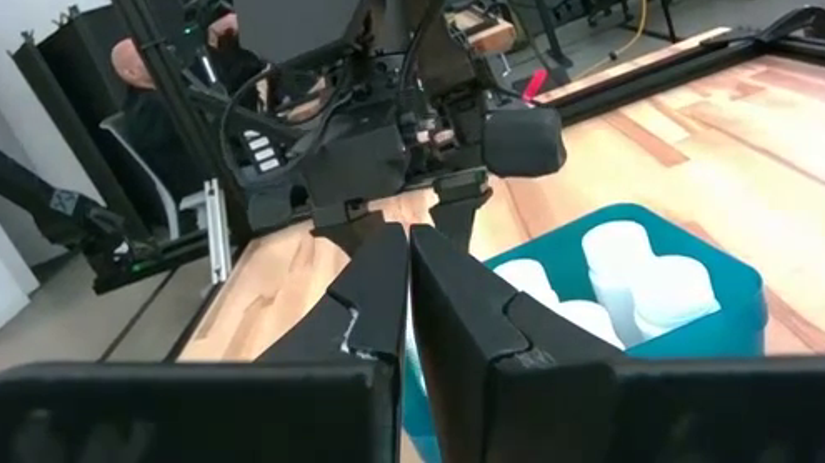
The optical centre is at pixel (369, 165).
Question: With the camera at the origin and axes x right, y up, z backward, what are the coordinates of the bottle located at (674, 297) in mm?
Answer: 147, -65, -256

